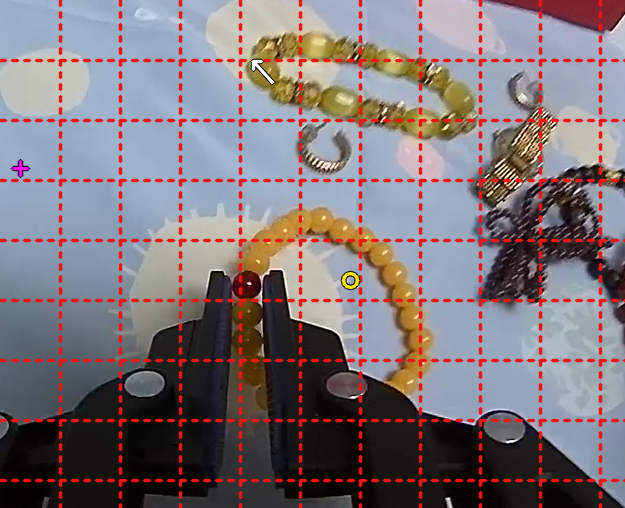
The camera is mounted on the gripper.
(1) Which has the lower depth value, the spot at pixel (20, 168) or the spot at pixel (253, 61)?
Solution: the spot at pixel (20, 168)
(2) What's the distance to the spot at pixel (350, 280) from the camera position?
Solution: about 15.3 centimeters
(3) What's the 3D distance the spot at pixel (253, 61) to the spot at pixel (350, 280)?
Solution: about 8.5 centimeters
